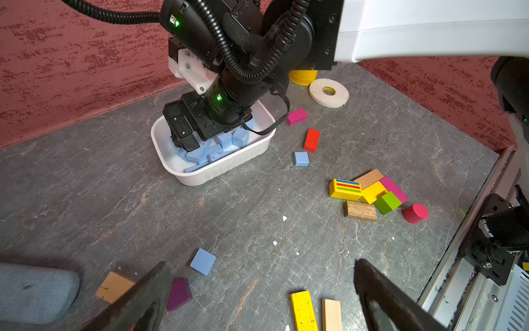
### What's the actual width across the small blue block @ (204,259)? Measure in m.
0.033 metres

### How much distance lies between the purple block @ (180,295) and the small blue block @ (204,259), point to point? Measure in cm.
5.5 centimetres

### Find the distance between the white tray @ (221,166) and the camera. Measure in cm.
36.4 centimetres

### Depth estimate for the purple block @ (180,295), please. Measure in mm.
265 millimetres

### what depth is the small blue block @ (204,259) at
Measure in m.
0.305 metres

